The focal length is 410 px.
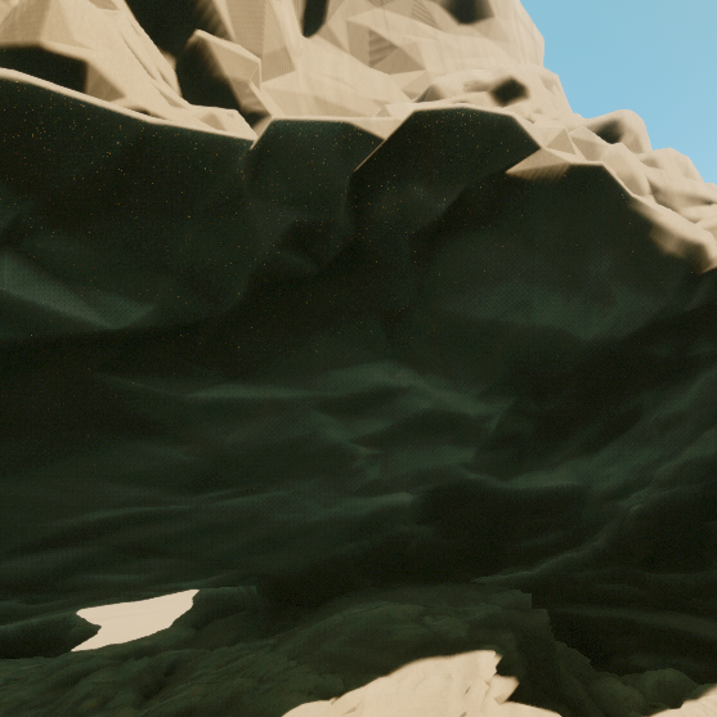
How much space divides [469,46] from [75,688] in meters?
26.6

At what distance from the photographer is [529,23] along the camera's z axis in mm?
22344

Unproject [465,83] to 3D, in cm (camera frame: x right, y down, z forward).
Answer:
(231, -591, 900)

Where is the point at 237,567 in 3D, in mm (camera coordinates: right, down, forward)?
(-2782, 4825, 9428)

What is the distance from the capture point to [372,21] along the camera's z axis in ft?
61.9

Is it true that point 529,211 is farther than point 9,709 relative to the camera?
No

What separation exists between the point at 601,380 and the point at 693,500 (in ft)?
23.3

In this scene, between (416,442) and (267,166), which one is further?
(416,442)

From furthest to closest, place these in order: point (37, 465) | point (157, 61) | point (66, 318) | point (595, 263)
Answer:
1. point (157, 61)
2. point (595, 263)
3. point (37, 465)
4. point (66, 318)

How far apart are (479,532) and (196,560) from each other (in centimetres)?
640

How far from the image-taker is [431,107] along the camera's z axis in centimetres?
364

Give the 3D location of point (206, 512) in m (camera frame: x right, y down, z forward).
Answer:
(-2.61, 2.68, 7.10)

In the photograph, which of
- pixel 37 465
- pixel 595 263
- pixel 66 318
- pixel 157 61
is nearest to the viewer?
pixel 66 318

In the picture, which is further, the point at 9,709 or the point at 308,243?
the point at 9,709

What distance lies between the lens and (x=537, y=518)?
9.57 metres

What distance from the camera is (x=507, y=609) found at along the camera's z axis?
782cm

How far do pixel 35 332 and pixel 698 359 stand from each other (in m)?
9.23

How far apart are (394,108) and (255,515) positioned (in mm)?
7032

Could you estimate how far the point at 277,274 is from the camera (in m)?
4.37

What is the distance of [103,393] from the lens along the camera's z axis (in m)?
4.49

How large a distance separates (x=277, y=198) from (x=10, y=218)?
80.4 inches

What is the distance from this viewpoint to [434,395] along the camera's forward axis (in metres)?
6.49

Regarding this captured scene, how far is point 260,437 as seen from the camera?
5857 mm
